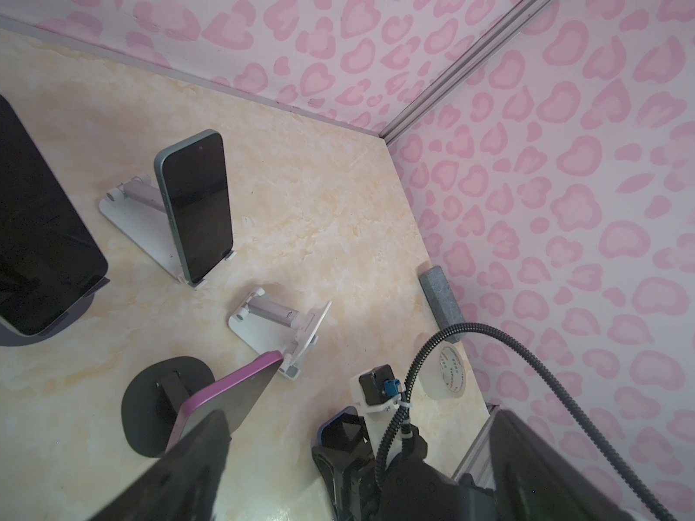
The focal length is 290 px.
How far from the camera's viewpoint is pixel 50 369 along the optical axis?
257 mm

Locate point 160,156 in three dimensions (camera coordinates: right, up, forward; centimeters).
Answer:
(-14.5, 7.7, 23.4)

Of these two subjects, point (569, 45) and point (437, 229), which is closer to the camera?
point (569, 45)

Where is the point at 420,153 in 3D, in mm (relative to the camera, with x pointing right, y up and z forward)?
(198, 272, 777)

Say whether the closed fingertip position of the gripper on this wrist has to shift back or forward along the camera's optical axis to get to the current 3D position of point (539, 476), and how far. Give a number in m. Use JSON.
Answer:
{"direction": "back", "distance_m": 0.025}

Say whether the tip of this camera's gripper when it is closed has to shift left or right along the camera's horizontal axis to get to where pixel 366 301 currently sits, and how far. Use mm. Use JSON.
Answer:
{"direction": "right", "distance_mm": 32}

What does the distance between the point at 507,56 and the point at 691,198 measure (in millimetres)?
412

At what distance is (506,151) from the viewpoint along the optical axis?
2.075ft

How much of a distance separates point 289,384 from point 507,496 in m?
0.336

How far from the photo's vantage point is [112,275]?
307 millimetres

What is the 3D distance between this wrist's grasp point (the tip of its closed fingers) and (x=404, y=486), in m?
0.177

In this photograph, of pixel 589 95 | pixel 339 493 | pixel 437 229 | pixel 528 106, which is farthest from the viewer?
pixel 437 229

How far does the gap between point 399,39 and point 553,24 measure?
30.2 centimetres

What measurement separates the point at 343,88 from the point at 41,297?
1.891 ft

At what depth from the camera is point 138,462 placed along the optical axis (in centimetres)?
27.2

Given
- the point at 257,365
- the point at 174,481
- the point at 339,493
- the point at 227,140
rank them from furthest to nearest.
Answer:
the point at 227,140 → the point at 339,493 → the point at 257,365 → the point at 174,481

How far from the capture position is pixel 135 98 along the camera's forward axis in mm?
385

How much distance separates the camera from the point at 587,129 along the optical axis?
0.529 meters

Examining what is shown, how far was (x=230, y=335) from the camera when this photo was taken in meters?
0.361

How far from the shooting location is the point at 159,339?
31.4cm

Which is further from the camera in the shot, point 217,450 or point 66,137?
point 66,137

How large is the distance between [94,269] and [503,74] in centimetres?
76.1

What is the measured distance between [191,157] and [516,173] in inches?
24.95

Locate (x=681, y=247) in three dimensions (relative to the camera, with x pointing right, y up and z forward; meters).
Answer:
(0.566, 0.021, 0.466)

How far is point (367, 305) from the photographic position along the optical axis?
0.530 metres

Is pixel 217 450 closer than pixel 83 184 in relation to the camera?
Yes

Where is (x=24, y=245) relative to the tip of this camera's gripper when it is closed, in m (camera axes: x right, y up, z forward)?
(-0.211, 0.059, 0.101)
